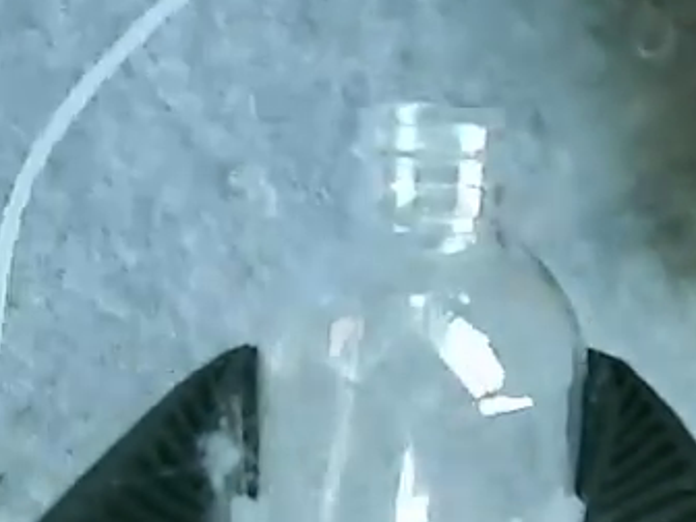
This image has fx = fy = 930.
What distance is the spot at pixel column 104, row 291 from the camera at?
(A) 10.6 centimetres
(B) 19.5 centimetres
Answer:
(B)
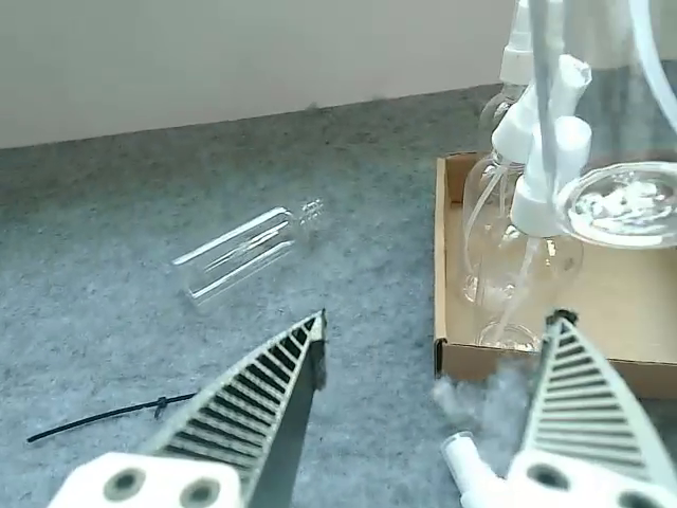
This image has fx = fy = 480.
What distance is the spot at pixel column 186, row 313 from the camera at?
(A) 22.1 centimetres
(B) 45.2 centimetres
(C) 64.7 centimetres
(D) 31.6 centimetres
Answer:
(D)
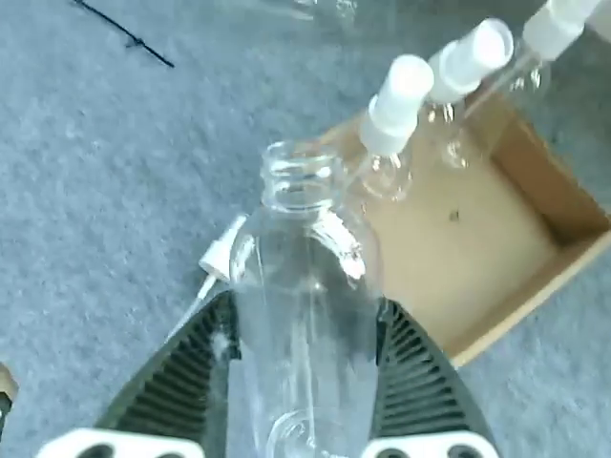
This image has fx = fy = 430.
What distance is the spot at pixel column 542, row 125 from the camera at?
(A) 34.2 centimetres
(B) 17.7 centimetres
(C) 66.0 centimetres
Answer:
(A)
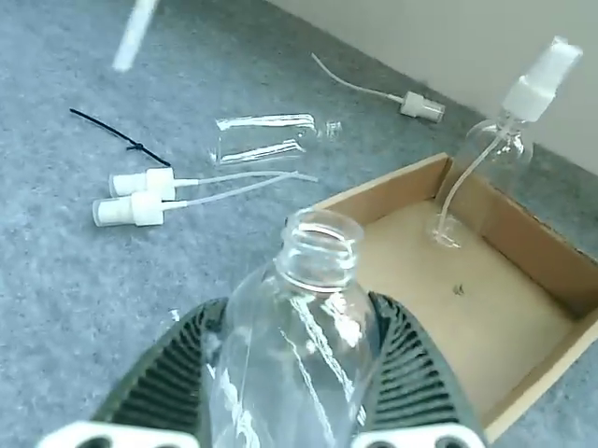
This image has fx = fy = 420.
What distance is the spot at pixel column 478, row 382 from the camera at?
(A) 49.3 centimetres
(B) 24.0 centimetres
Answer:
(B)
